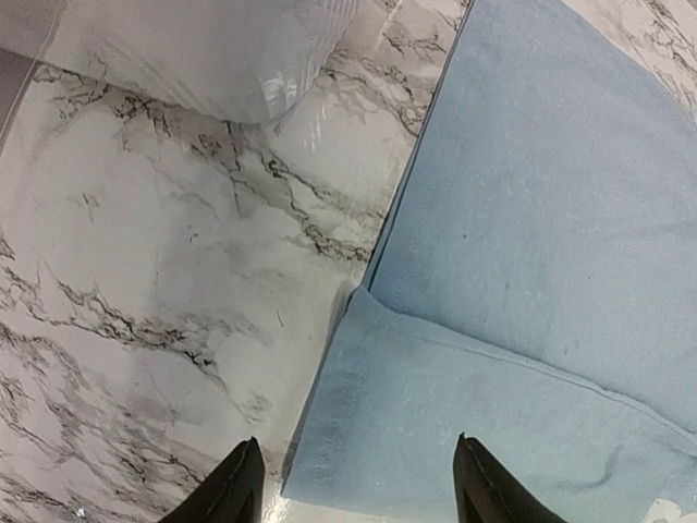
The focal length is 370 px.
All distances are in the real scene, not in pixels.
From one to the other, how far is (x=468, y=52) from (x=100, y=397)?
0.285 m

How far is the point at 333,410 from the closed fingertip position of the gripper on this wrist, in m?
0.089

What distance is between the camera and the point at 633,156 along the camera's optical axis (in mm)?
196

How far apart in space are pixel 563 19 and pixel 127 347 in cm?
34.0

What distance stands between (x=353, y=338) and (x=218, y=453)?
0.099 metres

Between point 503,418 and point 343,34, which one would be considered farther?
point 503,418

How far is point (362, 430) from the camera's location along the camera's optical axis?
0.596ft

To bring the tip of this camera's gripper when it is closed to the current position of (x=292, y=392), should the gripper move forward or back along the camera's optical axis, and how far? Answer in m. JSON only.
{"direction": "forward", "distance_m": 0.084}

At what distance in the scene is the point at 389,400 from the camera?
18.2cm

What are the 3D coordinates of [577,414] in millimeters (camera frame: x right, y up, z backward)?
(146, -96, -199)

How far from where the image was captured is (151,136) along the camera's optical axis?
0.528 ft

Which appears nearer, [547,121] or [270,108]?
[270,108]

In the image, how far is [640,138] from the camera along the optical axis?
0.647 feet

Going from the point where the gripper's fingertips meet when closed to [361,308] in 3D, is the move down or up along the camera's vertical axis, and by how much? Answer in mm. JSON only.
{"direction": "up", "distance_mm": 34}

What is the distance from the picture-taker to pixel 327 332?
0.177m

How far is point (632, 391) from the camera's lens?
0.674ft

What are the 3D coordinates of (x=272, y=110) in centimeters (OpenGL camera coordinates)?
(-3.9, 7.5, -16.1)

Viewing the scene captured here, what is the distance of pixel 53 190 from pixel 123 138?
0.173ft

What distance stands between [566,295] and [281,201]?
0.169m

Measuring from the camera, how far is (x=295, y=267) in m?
0.174

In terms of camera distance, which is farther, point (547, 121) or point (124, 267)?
point (547, 121)

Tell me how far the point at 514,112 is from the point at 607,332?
5.92 inches

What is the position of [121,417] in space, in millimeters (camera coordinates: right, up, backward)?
(-131, -83, -166)

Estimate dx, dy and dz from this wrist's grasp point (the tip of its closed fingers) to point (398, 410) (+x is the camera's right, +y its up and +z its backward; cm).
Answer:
(2.1, -2.1, -9.0)

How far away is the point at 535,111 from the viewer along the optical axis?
18.5 cm
